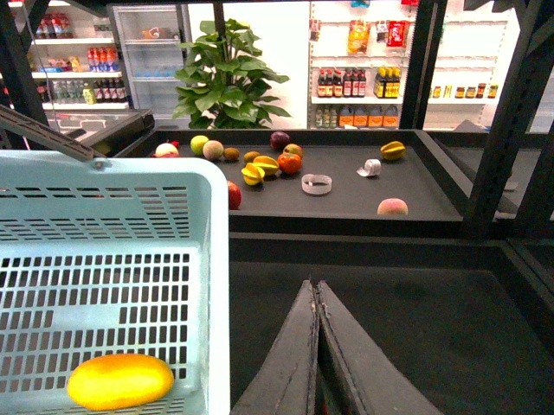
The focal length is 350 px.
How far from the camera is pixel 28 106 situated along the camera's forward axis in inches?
30.06

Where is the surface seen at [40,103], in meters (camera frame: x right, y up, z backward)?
(-0.549, 0.251, -0.790)

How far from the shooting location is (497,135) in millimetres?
667

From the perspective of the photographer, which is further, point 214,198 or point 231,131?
point 231,131

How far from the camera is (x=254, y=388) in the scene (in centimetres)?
6.2

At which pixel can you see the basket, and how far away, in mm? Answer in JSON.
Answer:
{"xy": [112, 182], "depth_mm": 363}

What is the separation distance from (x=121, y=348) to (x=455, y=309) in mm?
598

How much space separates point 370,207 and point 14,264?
842 mm

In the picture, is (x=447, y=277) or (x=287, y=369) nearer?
(x=287, y=369)

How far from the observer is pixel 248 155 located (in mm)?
1304

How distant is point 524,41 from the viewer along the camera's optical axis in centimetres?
59.1

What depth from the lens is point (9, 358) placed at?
1.435 ft

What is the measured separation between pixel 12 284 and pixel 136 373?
0.781ft

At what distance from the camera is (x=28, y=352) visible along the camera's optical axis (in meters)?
0.441

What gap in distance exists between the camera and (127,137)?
1395mm

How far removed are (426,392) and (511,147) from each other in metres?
0.491

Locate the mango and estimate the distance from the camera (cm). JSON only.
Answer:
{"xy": [119, 379], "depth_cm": 39.1}

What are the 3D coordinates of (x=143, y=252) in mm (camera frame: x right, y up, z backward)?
(-195, -60, -498)

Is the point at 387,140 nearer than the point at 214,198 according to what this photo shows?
No
